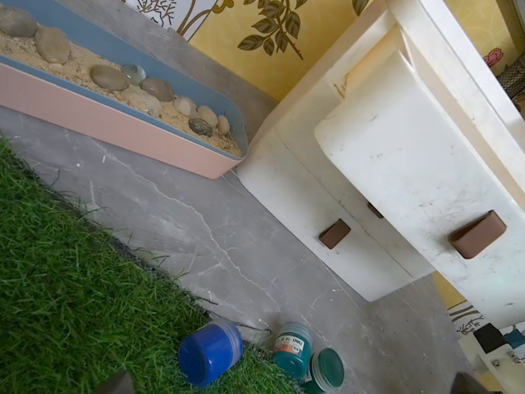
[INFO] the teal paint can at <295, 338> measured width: 0.03 m
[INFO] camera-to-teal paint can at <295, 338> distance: 0.29 m
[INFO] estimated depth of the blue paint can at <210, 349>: 0.22 m
